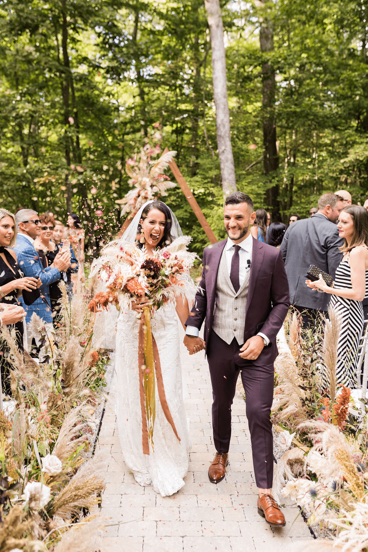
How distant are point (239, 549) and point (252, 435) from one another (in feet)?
2.37

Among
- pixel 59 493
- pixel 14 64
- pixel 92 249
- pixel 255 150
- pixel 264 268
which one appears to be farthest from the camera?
pixel 255 150

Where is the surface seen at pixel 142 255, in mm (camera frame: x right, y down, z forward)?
(-320, -158, 3152)

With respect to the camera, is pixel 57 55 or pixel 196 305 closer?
pixel 196 305

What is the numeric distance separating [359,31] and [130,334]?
43.9 feet

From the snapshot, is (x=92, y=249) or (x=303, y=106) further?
(x=303, y=106)

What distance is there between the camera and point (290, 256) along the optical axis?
546cm

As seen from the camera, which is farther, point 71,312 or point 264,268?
point 71,312

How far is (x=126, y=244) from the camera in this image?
3305 mm

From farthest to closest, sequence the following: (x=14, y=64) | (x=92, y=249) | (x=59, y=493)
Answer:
(x=14, y=64) → (x=92, y=249) → (x=59, y=493)

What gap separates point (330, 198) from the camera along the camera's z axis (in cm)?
538

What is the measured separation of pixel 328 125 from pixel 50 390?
1257 centimetres

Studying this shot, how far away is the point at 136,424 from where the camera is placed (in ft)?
11.4

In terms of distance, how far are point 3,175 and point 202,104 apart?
6.68 m

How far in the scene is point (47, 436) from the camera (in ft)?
9.32

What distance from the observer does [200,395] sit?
16.8ft

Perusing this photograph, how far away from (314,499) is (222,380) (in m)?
1.14

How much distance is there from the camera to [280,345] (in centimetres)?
429

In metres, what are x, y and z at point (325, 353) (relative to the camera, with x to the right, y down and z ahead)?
(1.06, 0.58, 3.04)

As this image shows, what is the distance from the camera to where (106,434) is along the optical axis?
13.6 feet

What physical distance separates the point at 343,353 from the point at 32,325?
119 inches

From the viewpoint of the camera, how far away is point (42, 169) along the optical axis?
12125 mm

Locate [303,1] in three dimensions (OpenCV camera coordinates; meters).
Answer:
(3.55, -8.12, 12.00)
